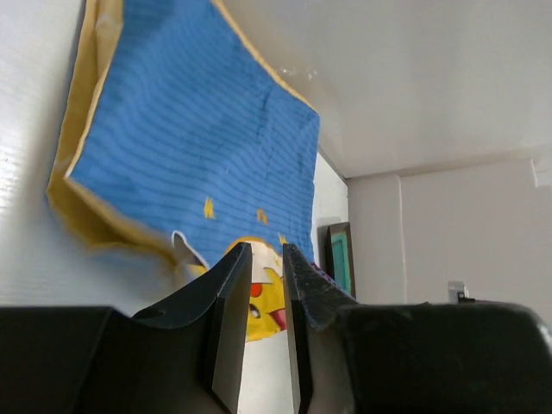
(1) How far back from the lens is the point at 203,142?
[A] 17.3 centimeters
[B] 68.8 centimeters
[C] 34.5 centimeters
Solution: [C]
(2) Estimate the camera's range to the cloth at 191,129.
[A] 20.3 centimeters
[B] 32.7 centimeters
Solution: [B]
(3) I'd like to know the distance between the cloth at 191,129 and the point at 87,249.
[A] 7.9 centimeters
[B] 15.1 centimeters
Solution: [B]
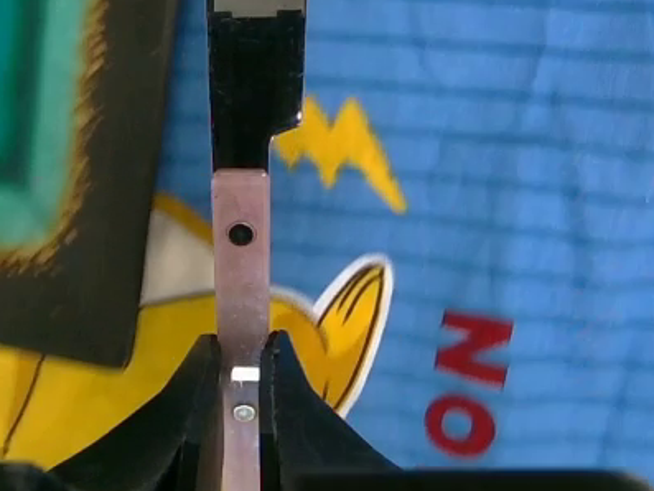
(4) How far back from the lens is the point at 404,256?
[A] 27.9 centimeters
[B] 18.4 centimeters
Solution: [B]
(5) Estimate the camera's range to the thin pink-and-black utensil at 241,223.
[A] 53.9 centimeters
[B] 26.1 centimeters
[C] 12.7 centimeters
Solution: [C]
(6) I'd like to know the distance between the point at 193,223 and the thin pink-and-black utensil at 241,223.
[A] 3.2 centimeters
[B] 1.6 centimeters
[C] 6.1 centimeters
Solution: [C]
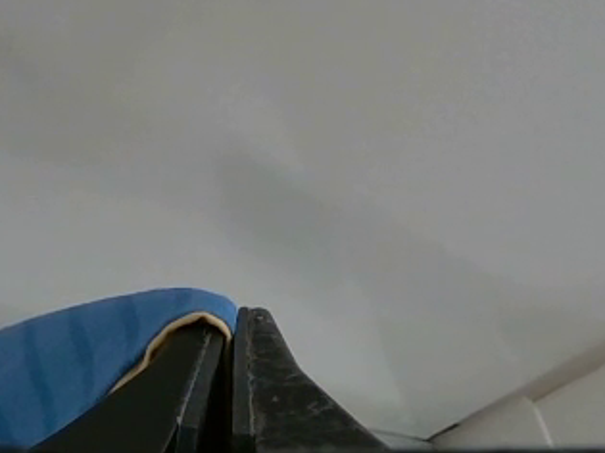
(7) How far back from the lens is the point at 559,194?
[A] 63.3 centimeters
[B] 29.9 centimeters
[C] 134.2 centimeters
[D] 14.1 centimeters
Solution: [A]
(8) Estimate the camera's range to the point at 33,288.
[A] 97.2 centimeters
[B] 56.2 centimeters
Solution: [B]
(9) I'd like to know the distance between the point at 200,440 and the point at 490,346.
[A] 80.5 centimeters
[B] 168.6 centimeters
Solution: [A]
